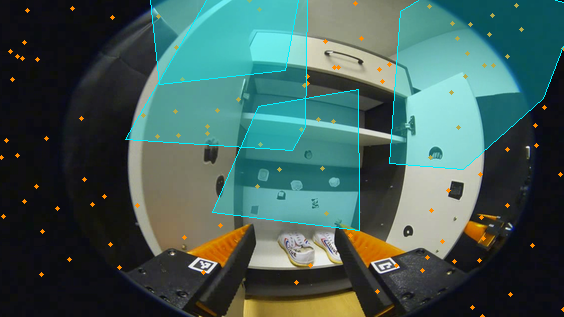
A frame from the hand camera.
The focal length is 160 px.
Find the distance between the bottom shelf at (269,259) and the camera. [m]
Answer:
0.362
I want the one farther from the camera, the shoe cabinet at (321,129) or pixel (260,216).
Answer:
pixel (260,216)
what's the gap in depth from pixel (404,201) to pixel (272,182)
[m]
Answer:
0.252
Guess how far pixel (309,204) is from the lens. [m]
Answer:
0.608
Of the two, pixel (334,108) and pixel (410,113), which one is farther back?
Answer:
pixel (334,108)
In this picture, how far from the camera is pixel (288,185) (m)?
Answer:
0.596
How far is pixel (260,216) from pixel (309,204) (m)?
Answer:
0.208
